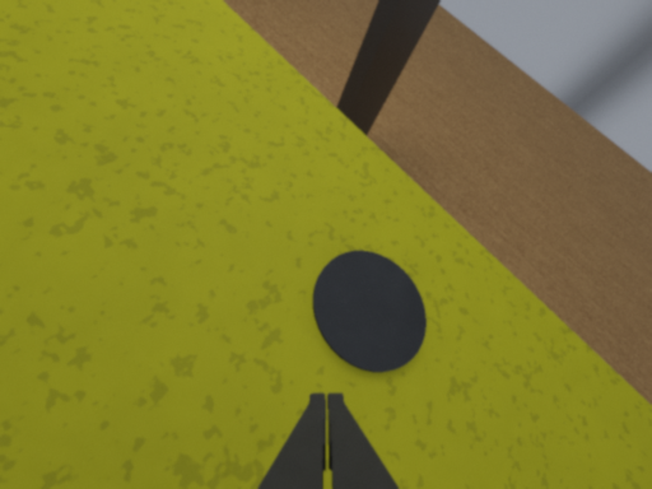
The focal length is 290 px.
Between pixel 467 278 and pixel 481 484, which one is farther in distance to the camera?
pixel 467 278

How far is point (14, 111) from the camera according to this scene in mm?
224

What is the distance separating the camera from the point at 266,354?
7.74 inches

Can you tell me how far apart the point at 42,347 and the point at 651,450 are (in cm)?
48.4

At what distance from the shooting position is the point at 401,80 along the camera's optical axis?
2367mm

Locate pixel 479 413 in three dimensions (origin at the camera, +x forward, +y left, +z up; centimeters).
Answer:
(22.5, -12.1, -13.3)

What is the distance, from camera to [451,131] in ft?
7.282

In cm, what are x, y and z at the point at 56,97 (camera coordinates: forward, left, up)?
(24.2, 22.7, 12.4)

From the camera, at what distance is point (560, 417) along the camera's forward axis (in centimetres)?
24.7

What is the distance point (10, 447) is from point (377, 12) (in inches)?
53.05

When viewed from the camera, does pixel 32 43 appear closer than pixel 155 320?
No

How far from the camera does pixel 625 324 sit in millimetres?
1756

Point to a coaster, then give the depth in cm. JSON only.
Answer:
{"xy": [369, 311], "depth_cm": 23.3}

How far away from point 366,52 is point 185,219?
121.4 centimetres

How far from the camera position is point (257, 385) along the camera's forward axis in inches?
7.32

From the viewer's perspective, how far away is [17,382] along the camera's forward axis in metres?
0.151

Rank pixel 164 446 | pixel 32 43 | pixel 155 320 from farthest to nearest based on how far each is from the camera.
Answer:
pixel 32 43 > pixel 155 320 > pixel 164 446
